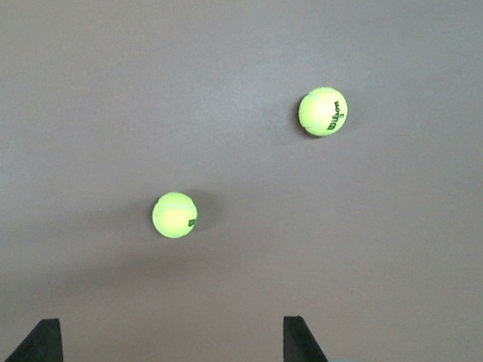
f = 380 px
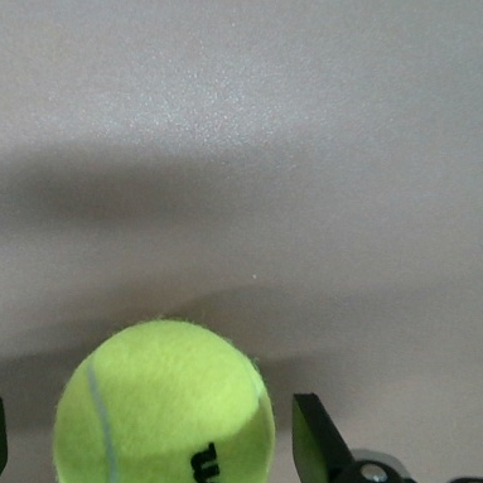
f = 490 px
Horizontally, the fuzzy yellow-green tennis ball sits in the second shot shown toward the left.
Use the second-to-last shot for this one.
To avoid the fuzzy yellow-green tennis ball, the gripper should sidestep left.
